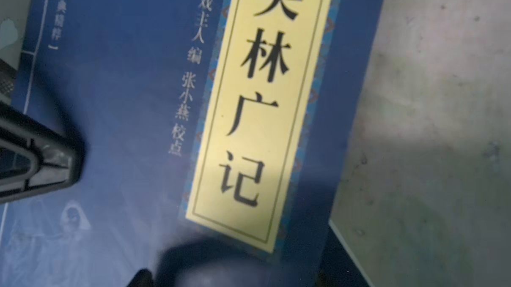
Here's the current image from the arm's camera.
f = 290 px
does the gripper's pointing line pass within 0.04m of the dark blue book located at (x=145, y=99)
No.
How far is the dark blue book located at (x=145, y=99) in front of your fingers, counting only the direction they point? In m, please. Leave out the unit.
0.034
